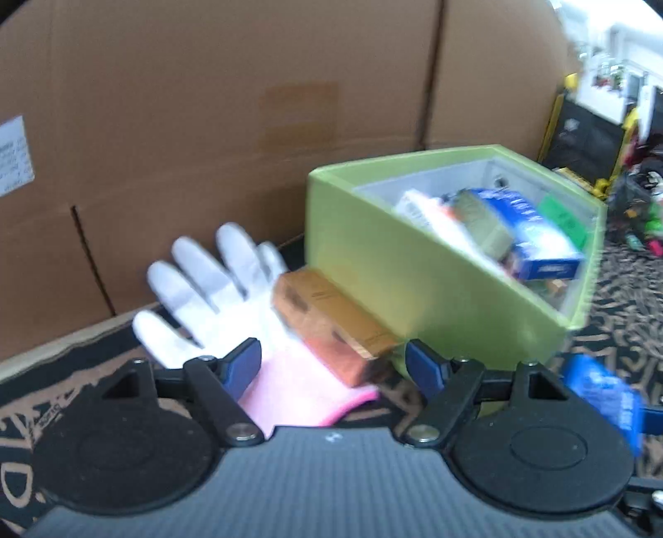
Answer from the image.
the brown carton at pixel (x=332, y=323) depth value: 0.169 metres
the white glove at pixel (x=216, y=286) / the brown carton at pixel (x=332, y=323) distance: 0.101 metres
the white glove at pixel (x=216, y=286) depth from viewpoint: 0.218 metres
